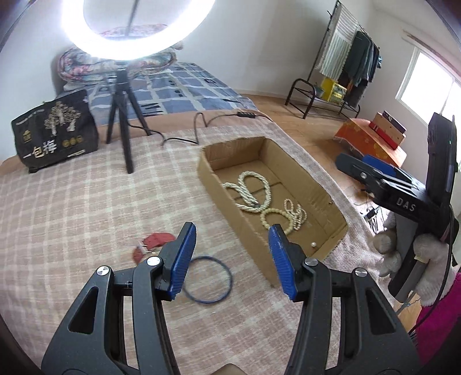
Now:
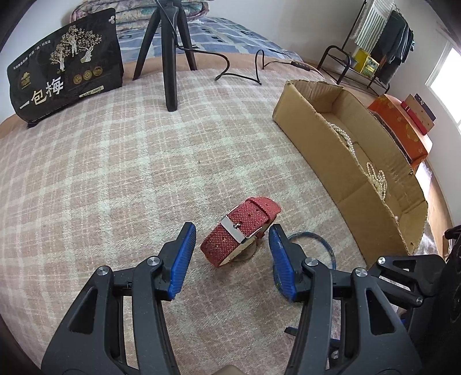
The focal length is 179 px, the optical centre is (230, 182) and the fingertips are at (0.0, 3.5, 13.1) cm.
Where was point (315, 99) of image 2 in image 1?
[236, 153]
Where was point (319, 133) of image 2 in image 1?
[217, 188]
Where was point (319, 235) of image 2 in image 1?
[217, 259]
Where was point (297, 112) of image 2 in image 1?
[205, 173]
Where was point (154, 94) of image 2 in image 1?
[118, 159]
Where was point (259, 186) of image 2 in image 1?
[175, 226]
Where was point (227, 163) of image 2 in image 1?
[158, 212]
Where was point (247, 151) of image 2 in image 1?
[172, 203]
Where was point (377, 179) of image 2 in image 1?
[293, 213]
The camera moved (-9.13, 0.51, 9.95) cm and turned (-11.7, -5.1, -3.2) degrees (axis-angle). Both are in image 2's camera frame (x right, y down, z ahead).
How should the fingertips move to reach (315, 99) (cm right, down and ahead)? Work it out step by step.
Match in image 1: (236, 153)
Lens distortion: too large to triangulate
Depth ≈ 24.7 cm
Right of the camera ≈ 13.9 cm
Down from the camera ≈ -13.6 cm
Offset = (right, down, depth) − fingertips = (13.9, -13.6, 24.7) − (0.0, 3.5, 13.1) = (13.9, -17.1, 11.6) cm
Between the fingers? no
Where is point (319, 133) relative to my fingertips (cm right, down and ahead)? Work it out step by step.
Match in image 1: (217, 188)
Lens distortion: too large to triangulate
Depth ≈ 17.0 cm
Right of the camera ≈ 9.6 cm
Down from the camera ≈ -5.2 cm
Offset = (right, down, depth) − fingertips = (9.6, -5.2, 17.0) − (0.0, 3.5, 13.1) = (9.6, -8.7, 3.9) cm
Between the fingers? no
